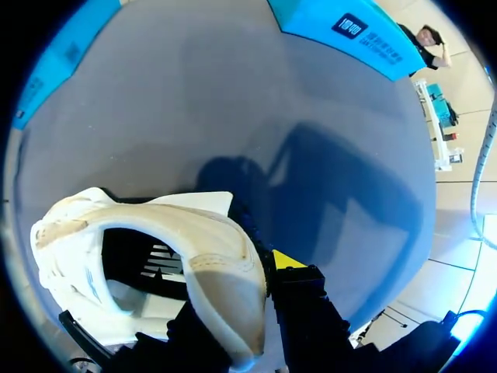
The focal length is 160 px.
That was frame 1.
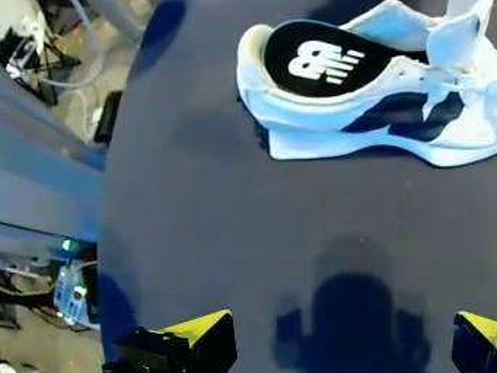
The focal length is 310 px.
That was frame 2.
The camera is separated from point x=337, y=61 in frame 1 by 20.4 cm.
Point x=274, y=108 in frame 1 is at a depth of 17.2 cm.
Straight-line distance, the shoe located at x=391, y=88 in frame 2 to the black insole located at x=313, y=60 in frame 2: 6.3 cm.
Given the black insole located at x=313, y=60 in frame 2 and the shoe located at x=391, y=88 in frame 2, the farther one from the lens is the black insole.
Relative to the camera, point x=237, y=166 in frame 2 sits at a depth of 30.9 cm.
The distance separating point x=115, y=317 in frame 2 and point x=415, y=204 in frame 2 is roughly 35.0 cm.
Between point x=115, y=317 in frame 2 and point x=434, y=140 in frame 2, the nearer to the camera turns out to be point x=434, y=140 in frame 2.
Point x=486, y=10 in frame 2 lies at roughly 10.7 cm from the camera.
